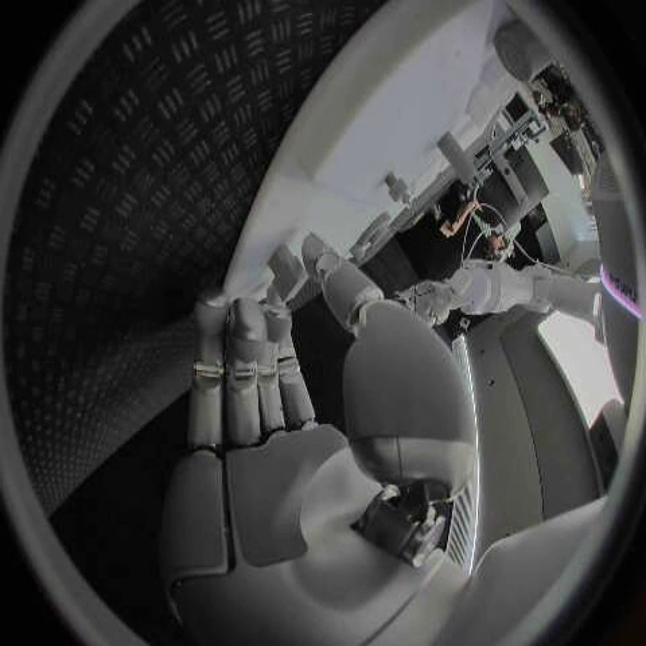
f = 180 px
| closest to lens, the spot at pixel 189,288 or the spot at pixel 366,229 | The spot at pixel 189,288 |
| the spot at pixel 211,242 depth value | 0.072 meters |
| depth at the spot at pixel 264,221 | 0.082 meters |
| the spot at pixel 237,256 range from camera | 0.090 meters |
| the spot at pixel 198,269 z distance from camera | 0.076 meters |
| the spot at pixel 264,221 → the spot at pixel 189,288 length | 0.048 meters |
